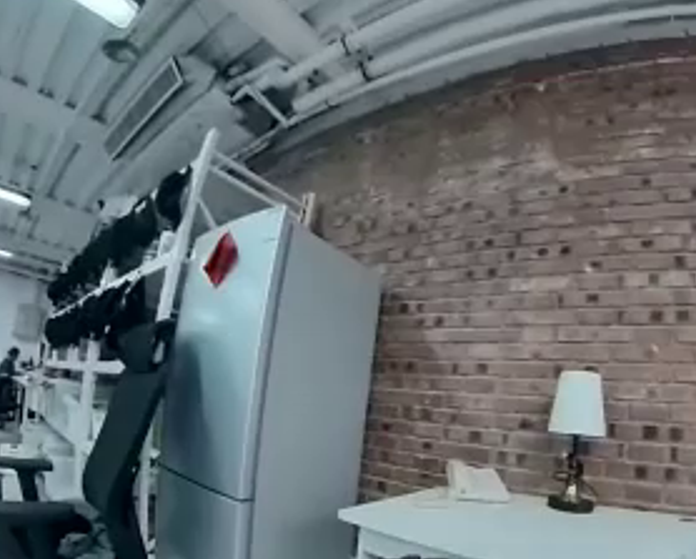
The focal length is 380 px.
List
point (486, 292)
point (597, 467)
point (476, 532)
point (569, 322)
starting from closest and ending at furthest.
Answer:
1. point (476, 532)
2. point (597, 467)
3. point (569, 322)
4. point (486, 292)

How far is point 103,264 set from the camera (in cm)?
210.3

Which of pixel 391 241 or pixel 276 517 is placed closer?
pixel 276 517

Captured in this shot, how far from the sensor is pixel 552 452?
36.75 inches

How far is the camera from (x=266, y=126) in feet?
7.694

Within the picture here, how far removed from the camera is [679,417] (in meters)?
0.744

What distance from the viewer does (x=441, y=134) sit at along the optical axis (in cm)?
168.2

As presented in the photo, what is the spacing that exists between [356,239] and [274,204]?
432 millimetres

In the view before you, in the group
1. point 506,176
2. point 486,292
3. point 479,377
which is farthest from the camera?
point 506,176

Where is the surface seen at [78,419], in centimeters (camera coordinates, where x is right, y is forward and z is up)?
(-153.6, 184.1, -69.2)

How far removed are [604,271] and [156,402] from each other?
137.7 cm

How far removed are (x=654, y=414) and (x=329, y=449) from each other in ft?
3.348

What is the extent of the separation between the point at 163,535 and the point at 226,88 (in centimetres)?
227.5

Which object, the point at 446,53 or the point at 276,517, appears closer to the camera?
the point at 276,517

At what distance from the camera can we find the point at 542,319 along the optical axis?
3.649ft

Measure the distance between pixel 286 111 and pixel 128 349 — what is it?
157.3cm

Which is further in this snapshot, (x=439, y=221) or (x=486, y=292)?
(x=439, y=221)

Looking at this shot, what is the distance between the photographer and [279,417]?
102.5cm

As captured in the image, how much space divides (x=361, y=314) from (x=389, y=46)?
128.1 cm

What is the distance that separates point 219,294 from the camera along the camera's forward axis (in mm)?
1199

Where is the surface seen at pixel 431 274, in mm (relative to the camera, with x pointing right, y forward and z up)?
(320, 1446, 25)

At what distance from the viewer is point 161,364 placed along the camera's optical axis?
1.067 metres

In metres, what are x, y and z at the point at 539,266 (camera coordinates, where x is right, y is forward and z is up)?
(0.635, 1.181, 0.063)
